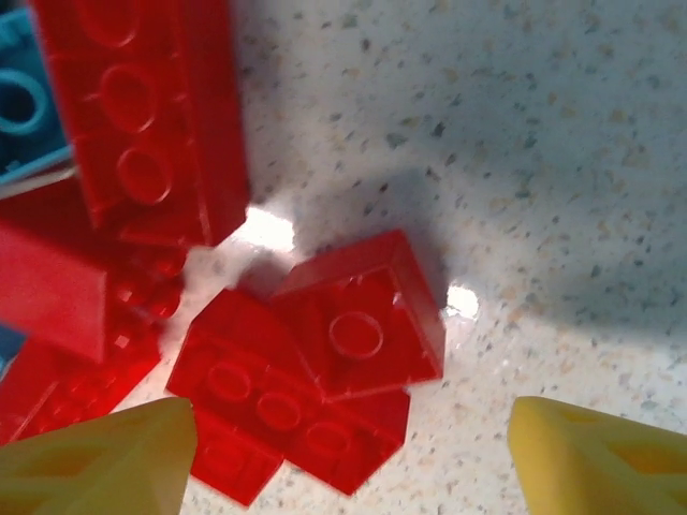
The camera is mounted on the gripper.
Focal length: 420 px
Prompt: Give me the in-plane correction for aiming the gripper at the small red brick at (359, 322).
Response: right by 0.2 cm and up by 1.6 cm

Prompt: What's the approach distance from the fingertips to the small red brick at (359, 322)?
Response: 1.3 cm

